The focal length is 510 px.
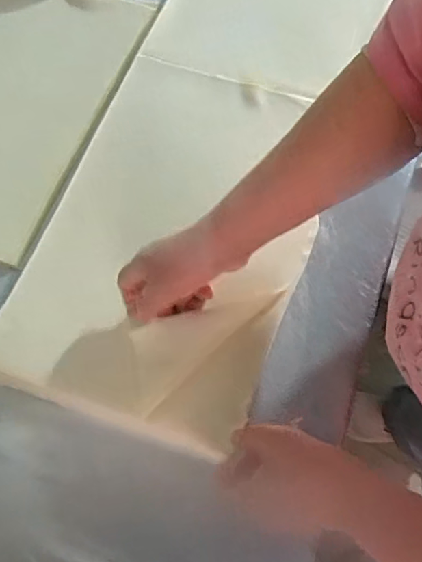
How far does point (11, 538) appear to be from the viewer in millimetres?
488

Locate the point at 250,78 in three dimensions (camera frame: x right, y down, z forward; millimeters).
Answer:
(49, -234, 556)

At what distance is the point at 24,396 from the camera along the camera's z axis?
1.704 ft

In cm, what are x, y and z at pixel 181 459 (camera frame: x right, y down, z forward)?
(-2.1, 15.7, 48.2)

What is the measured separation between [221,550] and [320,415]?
14.2 centimetres

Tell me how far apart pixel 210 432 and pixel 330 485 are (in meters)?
0.14

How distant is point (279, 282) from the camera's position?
1.711 feet

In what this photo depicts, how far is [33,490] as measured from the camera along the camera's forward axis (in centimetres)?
49.1

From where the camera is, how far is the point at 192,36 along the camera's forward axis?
1.880ft

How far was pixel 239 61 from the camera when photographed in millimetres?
563

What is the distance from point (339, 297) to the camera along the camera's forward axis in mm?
510

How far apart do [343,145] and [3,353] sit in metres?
0.36

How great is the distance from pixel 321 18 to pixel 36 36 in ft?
1.20

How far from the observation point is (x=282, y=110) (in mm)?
543

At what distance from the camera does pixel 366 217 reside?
1.687ft

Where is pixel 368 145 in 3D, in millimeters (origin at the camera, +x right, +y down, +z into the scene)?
(115, -100, 345)

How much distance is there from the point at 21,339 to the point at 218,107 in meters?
0.31
